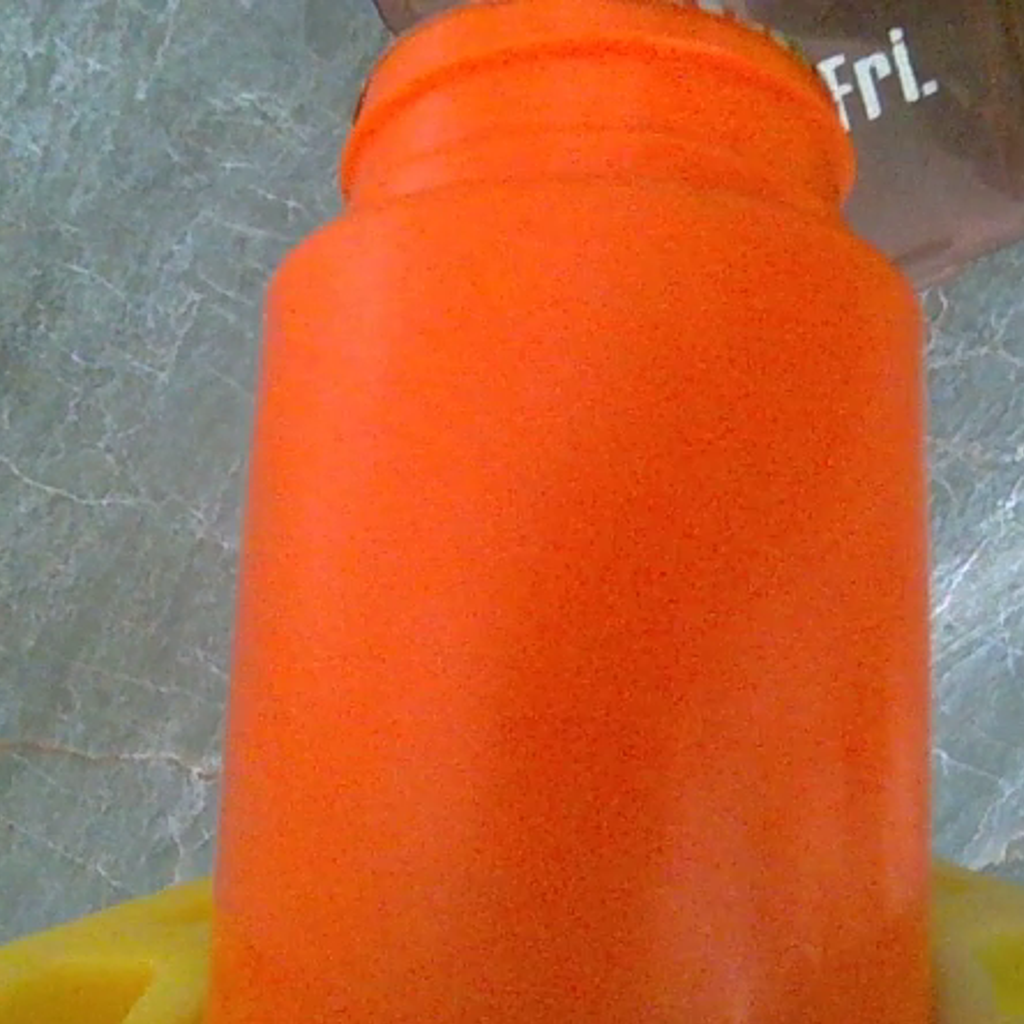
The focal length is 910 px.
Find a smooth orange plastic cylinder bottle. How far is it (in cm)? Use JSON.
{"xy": [563, 600], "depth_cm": 5.5}
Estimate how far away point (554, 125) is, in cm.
6.1
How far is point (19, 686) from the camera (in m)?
0.140
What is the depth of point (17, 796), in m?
0.146
